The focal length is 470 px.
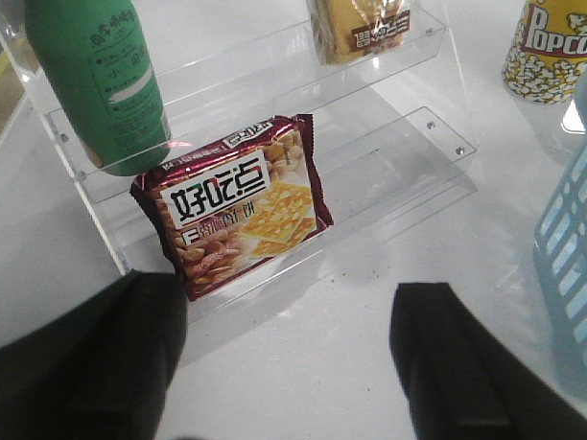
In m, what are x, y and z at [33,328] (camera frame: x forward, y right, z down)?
(0.400, -0.217, 0.090)

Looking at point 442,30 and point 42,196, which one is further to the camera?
point 42,196

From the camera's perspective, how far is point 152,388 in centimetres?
8.8

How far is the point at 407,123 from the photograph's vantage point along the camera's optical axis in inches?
21.06

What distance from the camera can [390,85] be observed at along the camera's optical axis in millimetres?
572

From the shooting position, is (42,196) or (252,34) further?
(252,34)

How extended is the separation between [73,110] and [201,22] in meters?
0.394

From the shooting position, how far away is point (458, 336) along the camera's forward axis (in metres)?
0.090

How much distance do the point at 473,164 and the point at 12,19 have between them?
1.399 feet

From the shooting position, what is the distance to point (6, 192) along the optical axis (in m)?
0.480

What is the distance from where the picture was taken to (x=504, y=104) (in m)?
0.551

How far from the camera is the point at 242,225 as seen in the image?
1.212ft

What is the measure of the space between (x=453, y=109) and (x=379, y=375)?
327mm

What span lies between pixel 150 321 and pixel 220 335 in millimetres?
310

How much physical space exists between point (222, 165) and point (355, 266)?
166 mm

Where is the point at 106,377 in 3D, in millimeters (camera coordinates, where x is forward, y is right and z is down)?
(81, -31, 26)

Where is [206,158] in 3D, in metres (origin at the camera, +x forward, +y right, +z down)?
(0.337, -0.062, -0.044)

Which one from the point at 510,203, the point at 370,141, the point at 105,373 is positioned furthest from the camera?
the point at 370,141

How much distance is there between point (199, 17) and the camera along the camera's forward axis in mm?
652

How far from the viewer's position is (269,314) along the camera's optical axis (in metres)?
0.405

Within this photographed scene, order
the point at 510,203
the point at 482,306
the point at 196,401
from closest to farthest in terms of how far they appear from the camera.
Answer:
1. the point at 196,401
2. the point at 482,306
3. the point at 510,203

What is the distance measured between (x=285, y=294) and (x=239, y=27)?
40.7 cm

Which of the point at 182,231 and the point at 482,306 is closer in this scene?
the point at 182,231
